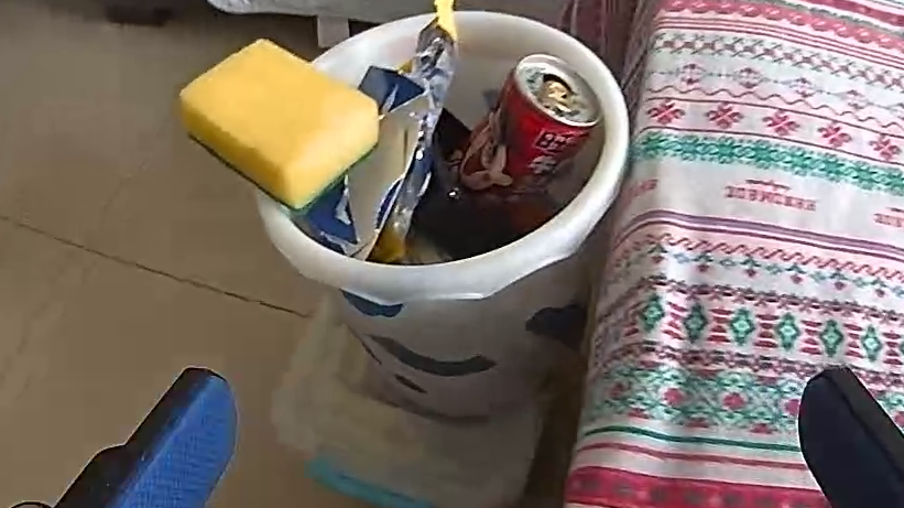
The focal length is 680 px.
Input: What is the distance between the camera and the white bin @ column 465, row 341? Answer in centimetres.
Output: 32.2 centimetres.
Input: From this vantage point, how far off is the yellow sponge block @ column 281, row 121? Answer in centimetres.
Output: 28.0 centimetres.
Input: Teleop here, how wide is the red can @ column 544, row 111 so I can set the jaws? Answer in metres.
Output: 0.045 metres.
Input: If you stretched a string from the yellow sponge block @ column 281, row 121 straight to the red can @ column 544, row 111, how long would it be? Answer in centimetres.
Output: 11.9 centimetres.
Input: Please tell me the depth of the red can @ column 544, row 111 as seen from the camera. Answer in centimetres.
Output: 31.0 centimetres.
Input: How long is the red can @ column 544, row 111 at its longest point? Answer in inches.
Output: 2.9 inches.
